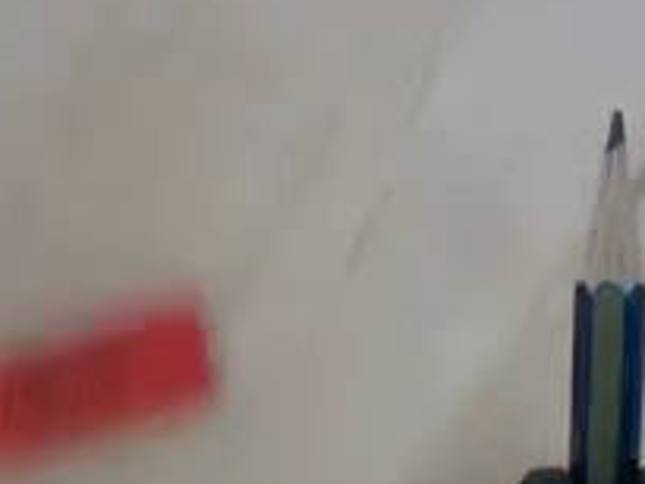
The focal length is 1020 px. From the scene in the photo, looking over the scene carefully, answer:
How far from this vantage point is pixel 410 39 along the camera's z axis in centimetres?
20.8

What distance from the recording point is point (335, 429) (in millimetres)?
196

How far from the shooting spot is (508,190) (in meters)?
0.20

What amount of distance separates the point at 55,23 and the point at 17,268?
0.05 meters

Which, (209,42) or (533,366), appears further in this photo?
(209,42)

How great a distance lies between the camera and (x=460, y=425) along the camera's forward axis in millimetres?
190

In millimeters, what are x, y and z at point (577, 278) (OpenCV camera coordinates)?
(48, 7, 188)

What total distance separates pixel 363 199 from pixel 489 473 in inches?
2.31

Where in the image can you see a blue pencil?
[611,293]

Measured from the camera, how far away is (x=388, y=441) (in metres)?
0.19

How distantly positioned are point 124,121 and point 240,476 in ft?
0.25

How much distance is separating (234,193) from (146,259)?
22mm

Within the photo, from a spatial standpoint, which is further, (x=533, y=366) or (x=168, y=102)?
(x=168, y=102)

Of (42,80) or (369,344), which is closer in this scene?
(369,344)

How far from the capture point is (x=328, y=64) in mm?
211

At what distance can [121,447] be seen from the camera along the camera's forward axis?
205 mm

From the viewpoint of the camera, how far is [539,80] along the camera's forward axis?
0.657ft

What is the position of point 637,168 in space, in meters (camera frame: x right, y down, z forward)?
(0.061, -0.014, 0.192)
